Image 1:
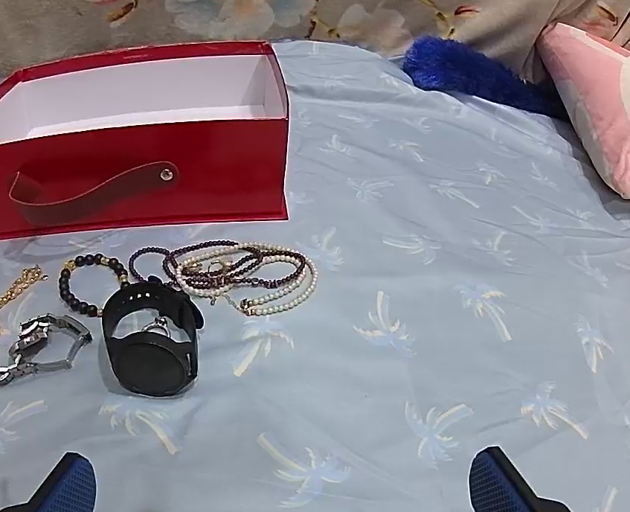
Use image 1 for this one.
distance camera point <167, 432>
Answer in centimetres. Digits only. 23.4
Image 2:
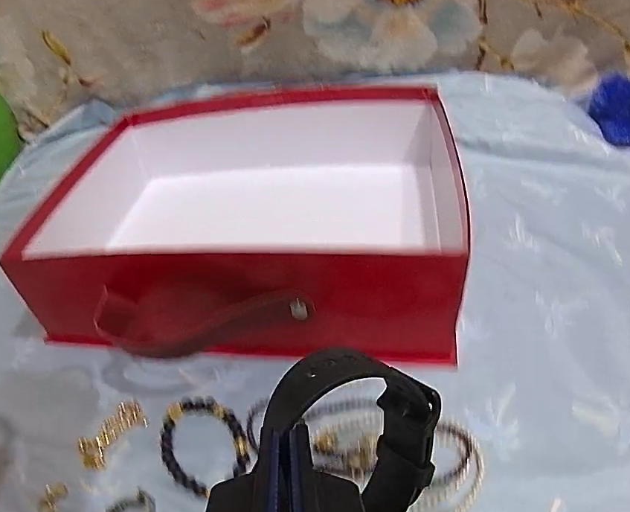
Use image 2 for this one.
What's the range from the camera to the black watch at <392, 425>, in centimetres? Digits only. 13.7
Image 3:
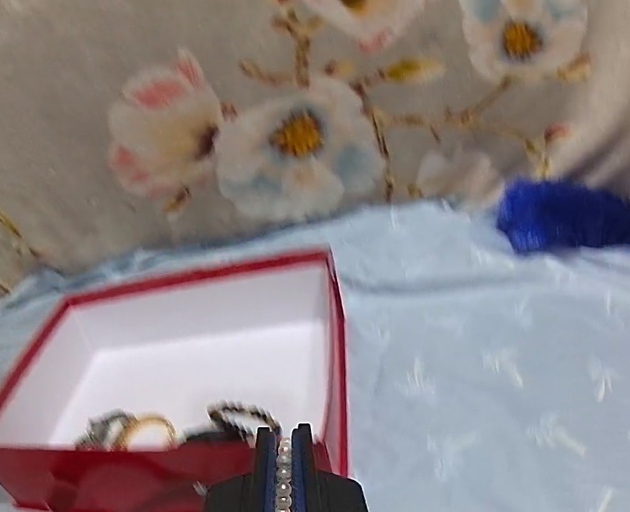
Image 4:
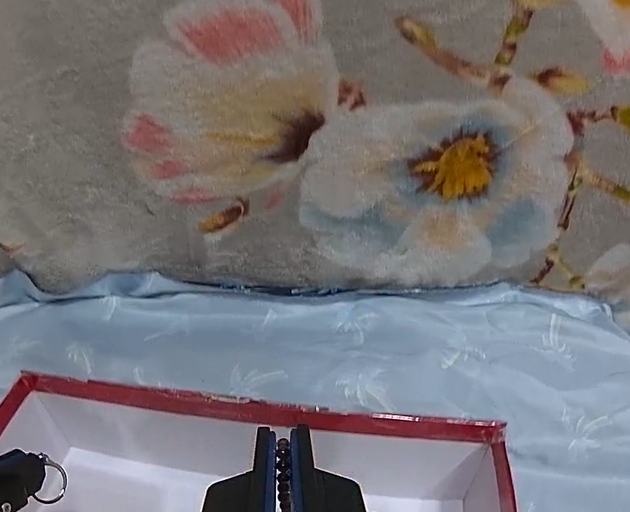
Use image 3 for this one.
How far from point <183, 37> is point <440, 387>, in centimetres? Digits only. 46.9
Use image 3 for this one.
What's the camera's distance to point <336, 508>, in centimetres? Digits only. 7.8
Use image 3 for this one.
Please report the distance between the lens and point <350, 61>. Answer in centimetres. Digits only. 51.4
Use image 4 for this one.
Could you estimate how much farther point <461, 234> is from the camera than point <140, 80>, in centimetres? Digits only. 6.9
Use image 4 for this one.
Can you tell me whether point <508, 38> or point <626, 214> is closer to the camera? point <508, 38>
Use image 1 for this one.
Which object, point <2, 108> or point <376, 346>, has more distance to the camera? point <2, 108>
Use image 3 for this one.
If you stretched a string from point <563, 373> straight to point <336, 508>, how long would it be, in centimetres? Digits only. 38.0
